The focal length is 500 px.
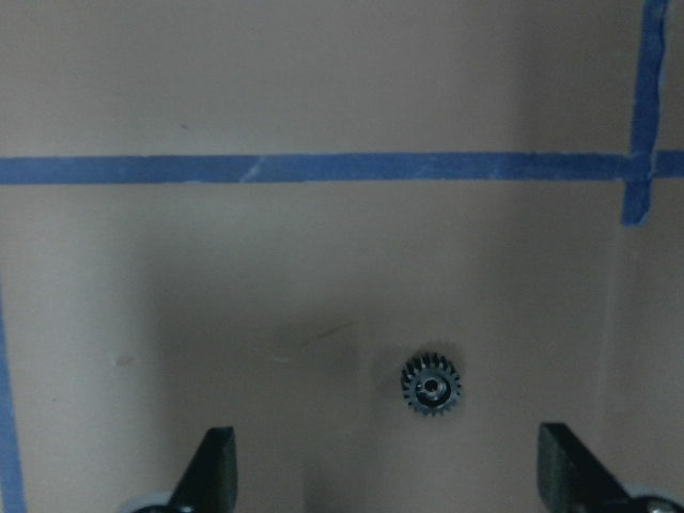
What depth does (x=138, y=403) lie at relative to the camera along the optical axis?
0.646 feet

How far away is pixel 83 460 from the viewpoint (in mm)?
201

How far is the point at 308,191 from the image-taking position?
0.182 meters

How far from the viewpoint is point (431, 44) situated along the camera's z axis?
0.173 m

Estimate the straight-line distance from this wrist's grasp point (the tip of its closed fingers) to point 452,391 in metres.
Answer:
0.041

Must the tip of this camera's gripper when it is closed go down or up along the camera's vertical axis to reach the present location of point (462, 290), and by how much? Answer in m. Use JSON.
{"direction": "up", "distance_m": 0.045}

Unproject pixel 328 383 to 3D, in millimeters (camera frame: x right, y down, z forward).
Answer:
(-6, 49, 195)

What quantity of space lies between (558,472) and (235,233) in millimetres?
129

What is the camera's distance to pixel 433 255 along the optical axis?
0.185 meters

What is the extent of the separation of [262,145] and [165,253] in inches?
2.15

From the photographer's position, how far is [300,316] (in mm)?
190

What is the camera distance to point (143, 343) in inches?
7.58

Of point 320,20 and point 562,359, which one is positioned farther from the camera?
point 562,359

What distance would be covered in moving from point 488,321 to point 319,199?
7.9 centimetres

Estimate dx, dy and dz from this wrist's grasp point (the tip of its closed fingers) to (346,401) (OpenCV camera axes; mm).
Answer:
(-12, -1, 36)

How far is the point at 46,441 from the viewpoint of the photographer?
20.0 centimetres

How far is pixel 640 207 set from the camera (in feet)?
0.595

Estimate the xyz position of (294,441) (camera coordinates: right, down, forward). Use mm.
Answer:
(-20, 74, 199)

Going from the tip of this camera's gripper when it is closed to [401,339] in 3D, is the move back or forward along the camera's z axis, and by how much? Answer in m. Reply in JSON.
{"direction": "forward", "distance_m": 0.031}

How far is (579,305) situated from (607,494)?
9.1cm

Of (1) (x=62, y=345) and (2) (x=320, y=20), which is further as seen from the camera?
(1) (x=62, y=345)

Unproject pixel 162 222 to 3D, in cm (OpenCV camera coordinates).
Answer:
(-6.8, -1.3, 18.4)

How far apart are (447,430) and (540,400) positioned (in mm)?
38

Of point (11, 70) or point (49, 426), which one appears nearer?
point (11, 70)
